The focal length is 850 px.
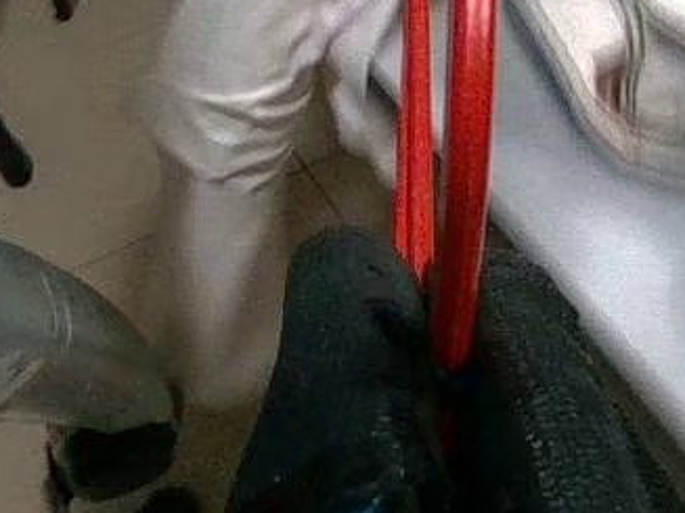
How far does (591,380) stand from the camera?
6.9 centimetres

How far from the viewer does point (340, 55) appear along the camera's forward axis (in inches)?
13.72

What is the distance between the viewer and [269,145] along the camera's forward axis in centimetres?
43.5

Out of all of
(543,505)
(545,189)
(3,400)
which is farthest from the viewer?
(3,400)

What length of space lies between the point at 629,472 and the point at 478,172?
25mm

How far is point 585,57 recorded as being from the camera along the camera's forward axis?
0.986ft

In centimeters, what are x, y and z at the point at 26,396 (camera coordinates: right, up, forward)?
(-20.6, -9.1, 56.4)

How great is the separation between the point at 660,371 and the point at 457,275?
0.738ft

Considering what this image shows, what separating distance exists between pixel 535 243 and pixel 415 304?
0.233 meters

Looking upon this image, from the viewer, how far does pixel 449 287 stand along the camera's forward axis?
72mm

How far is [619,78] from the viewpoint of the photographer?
0.300 meters

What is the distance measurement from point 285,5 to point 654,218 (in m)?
0.174

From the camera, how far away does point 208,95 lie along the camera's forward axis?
1.306ft

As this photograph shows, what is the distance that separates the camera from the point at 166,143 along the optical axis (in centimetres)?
43.6

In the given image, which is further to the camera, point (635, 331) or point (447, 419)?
point (635, 331)

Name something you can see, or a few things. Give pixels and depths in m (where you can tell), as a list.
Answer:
- thin red hanger (449, 28)
- tan floor (86, 153)
- white cloth (262, 28): 0.366 m

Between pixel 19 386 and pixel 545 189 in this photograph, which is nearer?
pixel 545 189

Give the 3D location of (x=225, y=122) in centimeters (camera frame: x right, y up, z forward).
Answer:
(-5.7, 6.5, 41.0)
